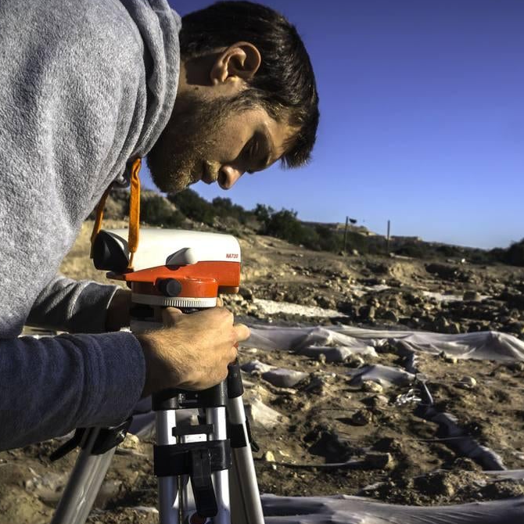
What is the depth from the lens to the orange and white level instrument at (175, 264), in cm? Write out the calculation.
Edge pixels: (93, 264), (240, 270)
Physical size across the line of sight ~ 31.0 cm
Size in the image = sqrt((240 - 93)**2 + (270 - 264)**2) = 147 px
Focal length ~ 550 px
Distance = focal length * physical size / size in the image = 550 * 31.0 / 147 = 116.0 cm
